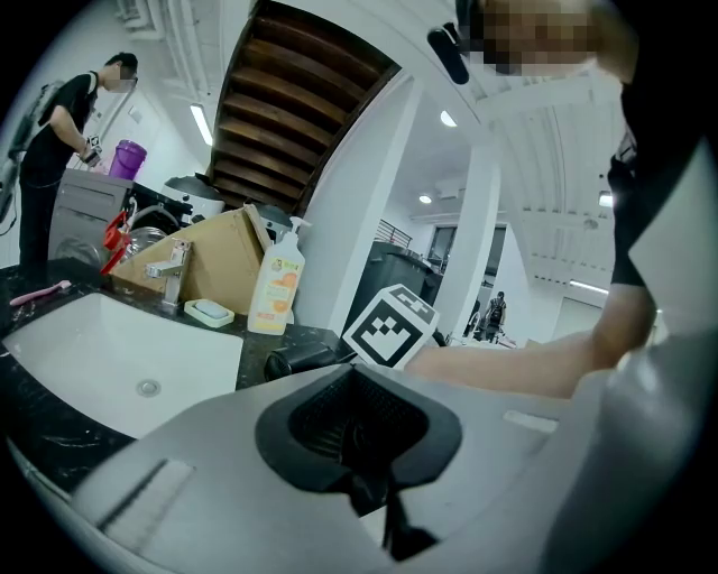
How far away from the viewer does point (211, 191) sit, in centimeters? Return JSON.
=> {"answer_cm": 95.8}
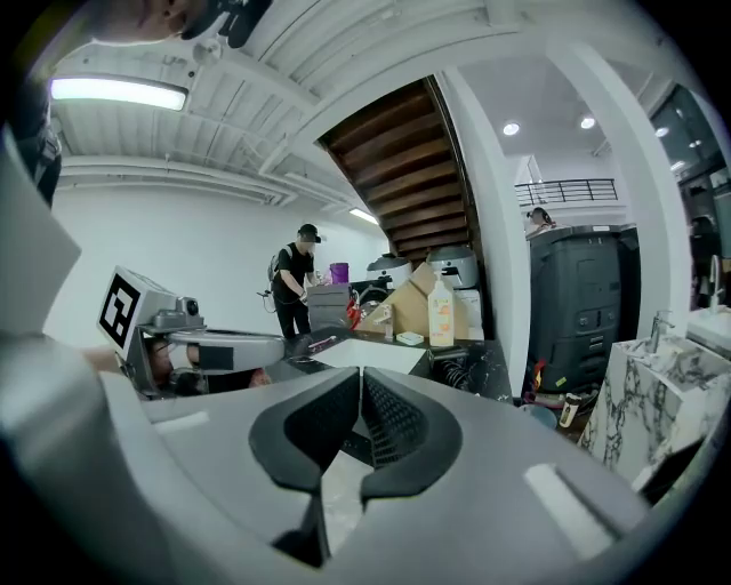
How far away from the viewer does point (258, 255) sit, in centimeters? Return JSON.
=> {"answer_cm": 233.5}
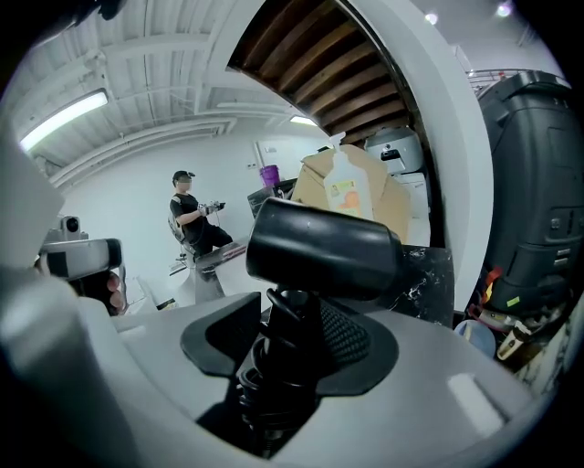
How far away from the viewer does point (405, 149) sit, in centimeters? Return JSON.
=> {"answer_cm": 83.9}
